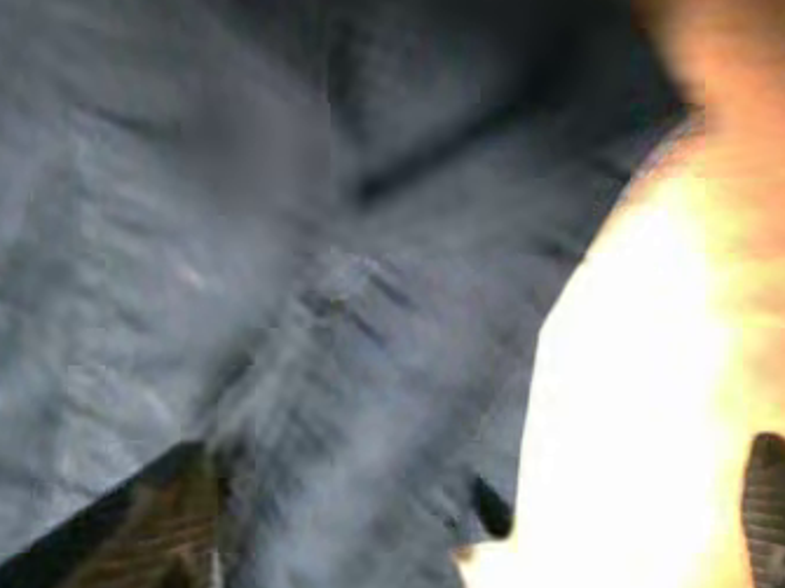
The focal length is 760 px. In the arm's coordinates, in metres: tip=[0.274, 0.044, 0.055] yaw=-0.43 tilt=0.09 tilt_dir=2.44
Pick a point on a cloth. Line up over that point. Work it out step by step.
Cloth: pixel (207, 106)
Where the gripper would land: (503, 260)
Gap right in the picture ≈ -0.059 m
Gap up in the picture ≈ 0.031 m
Picture right, in the arm's axes = (cos(yaw), sin(yaw)) = (cos(-0.43), sin(-0.43)) = (0.909, -0.417)
Picture up, in the arm's axes = (-sin(yaw), cos(yaw)) = (0.417, 0.909)
Move = gap right × picture right + gap up × picture up = -0.059 × (0.909, -0.417) + 0.031 × (0.417, 0.909) = (-0.041, 0.053) m
Target = tip + move = (0.274, 0.044) + (-0.041, 0.053) = (0.233, 0.097) m
Distance to move = √((-0.041)² + 0.053²) = 0.067 m
Lined up to begin with (within 0.02 m)? 0.067 ≥ 0.02, so no
